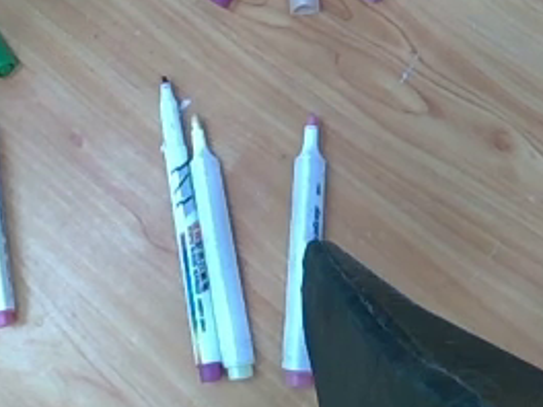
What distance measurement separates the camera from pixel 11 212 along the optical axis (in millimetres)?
363

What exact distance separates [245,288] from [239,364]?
3.2 cm

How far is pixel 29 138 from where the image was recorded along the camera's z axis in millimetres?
366

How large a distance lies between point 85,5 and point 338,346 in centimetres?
28.8

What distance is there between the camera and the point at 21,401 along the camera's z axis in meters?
0.351

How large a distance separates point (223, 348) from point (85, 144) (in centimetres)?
11.2

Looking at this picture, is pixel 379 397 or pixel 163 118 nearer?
pixel 379 397

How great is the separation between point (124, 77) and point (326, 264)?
9.74 inches

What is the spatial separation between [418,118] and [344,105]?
0.031 meters

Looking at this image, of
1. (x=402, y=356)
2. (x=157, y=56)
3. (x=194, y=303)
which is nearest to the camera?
(x=402, y=356)

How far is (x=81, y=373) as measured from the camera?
34.9cm

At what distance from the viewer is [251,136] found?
1.144 feet

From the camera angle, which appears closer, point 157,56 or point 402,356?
point 402,356

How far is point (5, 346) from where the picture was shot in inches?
14.00

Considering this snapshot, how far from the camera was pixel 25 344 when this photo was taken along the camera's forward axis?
35.4 cm

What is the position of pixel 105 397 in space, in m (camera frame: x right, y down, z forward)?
(-0.072, 0.084, 0.346)

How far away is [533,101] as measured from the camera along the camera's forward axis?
0.332 meters

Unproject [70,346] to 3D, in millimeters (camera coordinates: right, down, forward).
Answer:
(-89, 63, 351)

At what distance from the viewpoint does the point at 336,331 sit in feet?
0.413

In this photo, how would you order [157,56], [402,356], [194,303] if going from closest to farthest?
[402,356] < [194,303] < [157,56]

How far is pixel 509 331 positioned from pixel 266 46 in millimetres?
153

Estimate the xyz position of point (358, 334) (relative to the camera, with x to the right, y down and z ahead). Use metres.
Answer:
(0.011, 0.017, 0.111)

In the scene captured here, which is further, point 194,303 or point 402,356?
point 194,303
